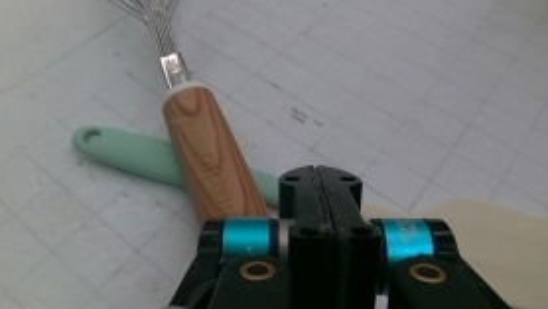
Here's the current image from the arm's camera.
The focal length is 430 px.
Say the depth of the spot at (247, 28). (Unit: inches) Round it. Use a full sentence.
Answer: In camera coordinates, the spot at (247, 28) has a depth of 9 inches.
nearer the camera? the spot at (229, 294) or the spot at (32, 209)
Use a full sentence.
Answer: Of the spot at (229, 294) and the spot at (32, 209), the one in front from the camera's view is the spot at (229, 294).
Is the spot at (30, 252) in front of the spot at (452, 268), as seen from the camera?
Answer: no
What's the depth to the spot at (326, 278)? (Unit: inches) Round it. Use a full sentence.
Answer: The range from the camera to the spot at (326, 278) is 3 inches.
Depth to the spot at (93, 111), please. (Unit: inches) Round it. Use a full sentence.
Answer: The spot at (93, 111) appears at a camera distance of 8 inches.
